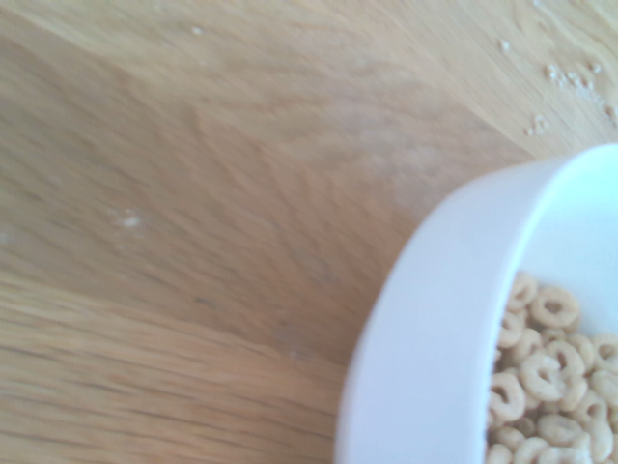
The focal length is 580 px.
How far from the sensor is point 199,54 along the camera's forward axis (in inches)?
5.56

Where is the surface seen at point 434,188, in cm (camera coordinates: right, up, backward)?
(3.9, 1.2, -18.8)

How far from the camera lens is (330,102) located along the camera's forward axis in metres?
0.165

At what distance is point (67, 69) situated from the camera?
0.121m

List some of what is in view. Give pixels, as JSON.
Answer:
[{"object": "cereal", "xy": [540, 386]}]

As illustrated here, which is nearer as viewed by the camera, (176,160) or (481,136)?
(176,160)

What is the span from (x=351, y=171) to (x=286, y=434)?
0.238 ft

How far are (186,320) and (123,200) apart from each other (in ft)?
0.097

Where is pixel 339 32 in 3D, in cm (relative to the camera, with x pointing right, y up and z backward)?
(0.8, 5.7, -17.2)

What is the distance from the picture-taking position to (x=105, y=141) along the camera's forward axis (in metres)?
0.124

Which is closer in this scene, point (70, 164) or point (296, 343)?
point (70, 164)

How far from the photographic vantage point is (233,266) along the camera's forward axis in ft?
0.455

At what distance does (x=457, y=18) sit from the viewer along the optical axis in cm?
20.9

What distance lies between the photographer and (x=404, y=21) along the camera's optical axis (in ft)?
0.625

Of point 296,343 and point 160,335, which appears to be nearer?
point 160,335

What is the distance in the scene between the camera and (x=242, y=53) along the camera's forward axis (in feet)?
0.489

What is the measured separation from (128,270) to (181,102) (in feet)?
0.134

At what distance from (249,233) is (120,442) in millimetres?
54
